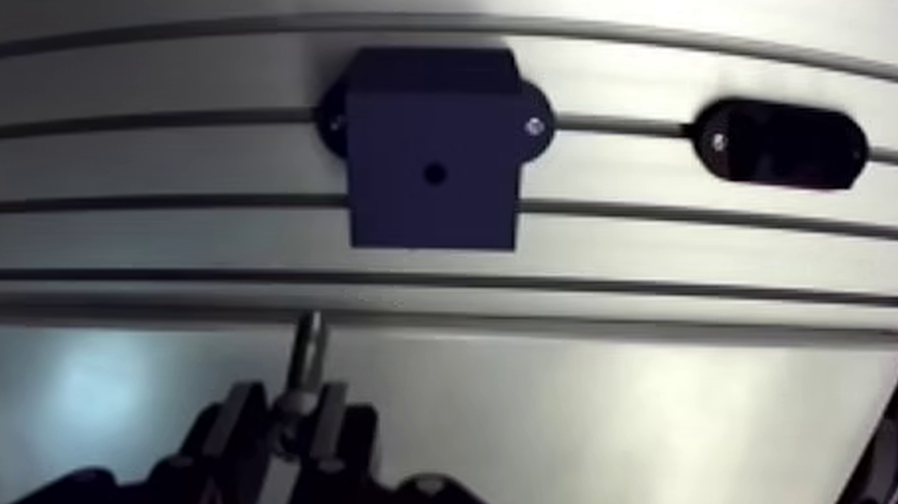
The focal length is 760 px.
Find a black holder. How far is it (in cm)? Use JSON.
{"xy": [432, 121], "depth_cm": 30.1}
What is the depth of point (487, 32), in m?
0.344
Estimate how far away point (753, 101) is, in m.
0.353
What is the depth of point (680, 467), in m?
0.505
